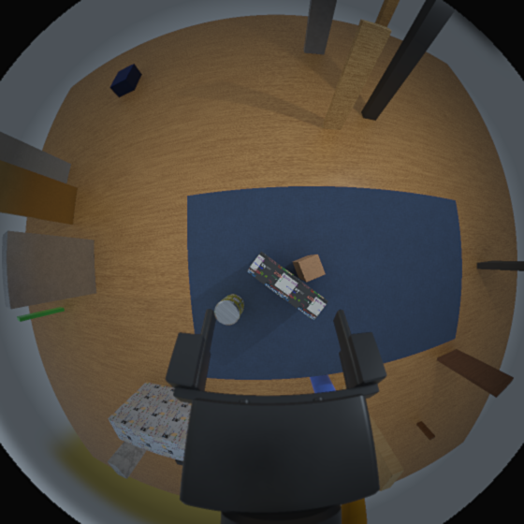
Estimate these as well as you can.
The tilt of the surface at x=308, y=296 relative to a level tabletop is 0°.
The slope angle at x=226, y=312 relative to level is 0°.
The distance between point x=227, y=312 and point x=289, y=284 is 7.7 inches.
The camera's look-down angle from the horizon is 87°.
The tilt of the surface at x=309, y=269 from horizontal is 0°.
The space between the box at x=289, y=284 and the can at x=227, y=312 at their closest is 3.9 inches.
